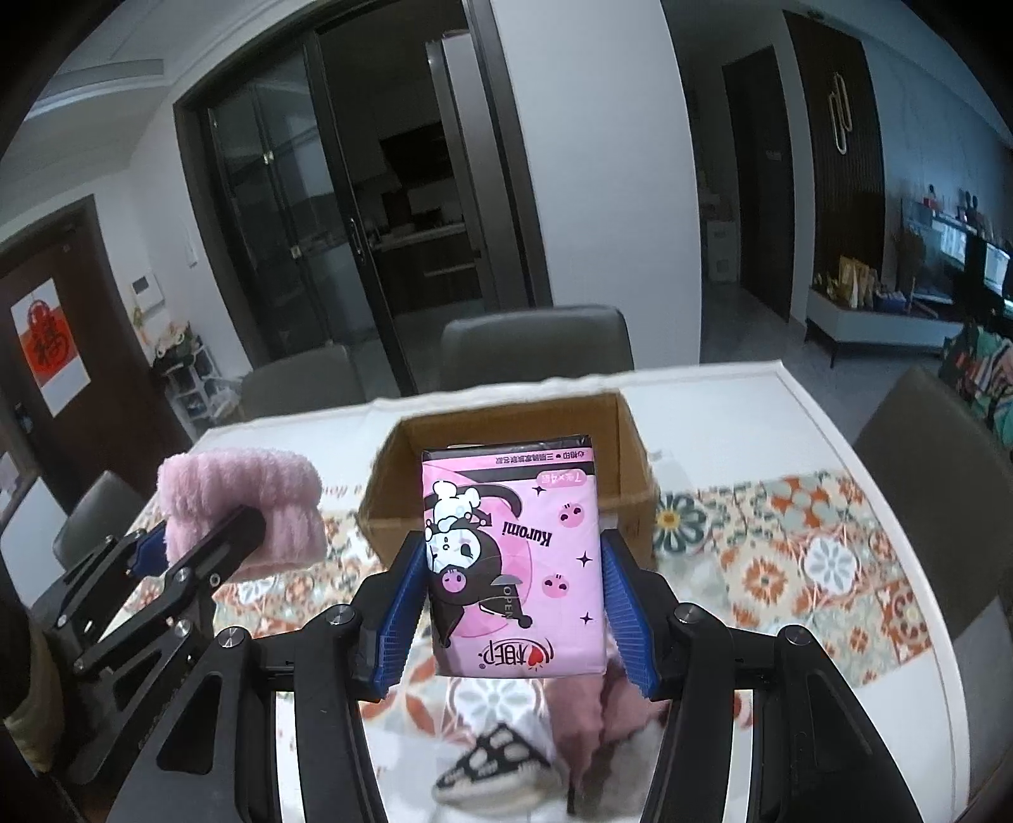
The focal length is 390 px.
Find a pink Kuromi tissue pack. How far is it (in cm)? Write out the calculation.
Pixel: (511, 515)
Edge pixels: (428, 565), (600, 553)
Size in the image = √((600 − 428)² + (565 − 553)²) = 172 px
Physical size ≈ 4.9 cm
Depth = focal length × physical size ÷ size in the image = 390 × 4.9 ÷ 172 = 11.1 cm
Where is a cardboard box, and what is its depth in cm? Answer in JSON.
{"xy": [406, 447], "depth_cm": 40.3}
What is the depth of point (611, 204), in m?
1.148
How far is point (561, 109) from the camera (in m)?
0.949
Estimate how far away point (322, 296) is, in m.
1.588
